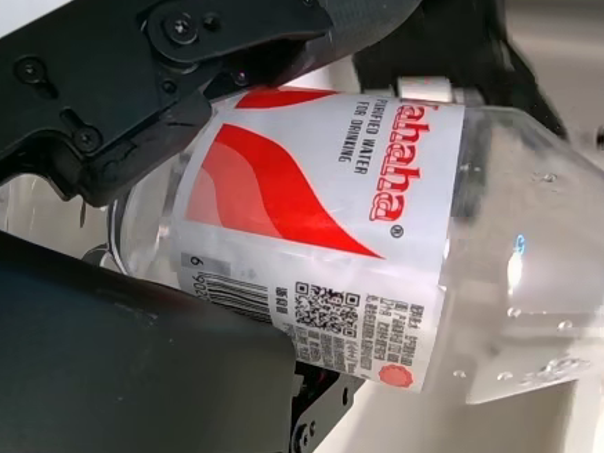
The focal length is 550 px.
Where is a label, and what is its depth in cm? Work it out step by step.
Position in the image: (317, 194)
Edges: (173, 212), (444, 249)
Size in the image = √((444 - 173)² + (249 - 212)²) = 274 px
True size ≈ 4.7 cm
Distance from the camera = focal length × true size / size in the image = 550 × 4.7 / 274 = 9.4 cm
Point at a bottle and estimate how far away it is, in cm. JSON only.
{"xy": [433, 249], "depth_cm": 8.5}
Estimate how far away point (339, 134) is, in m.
0.096
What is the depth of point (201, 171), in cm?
9.9
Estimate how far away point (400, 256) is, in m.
0.085
